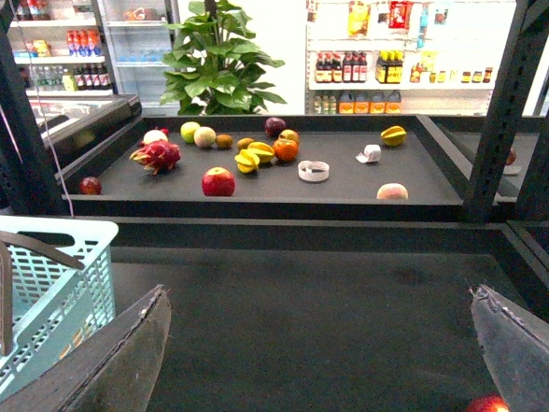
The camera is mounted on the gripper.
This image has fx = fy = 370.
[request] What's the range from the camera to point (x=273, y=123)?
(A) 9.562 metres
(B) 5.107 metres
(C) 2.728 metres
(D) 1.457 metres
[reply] (D)
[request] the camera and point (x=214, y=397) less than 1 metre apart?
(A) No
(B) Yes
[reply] (B)
